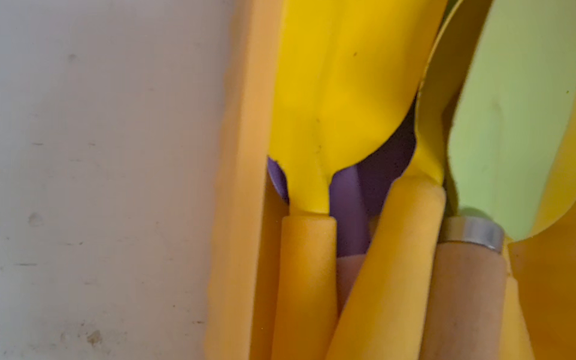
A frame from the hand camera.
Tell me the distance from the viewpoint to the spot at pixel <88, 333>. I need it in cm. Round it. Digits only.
11

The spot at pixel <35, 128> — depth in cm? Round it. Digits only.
11

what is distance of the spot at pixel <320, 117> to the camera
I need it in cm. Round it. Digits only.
13

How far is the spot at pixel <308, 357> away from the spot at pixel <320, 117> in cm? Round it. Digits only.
7

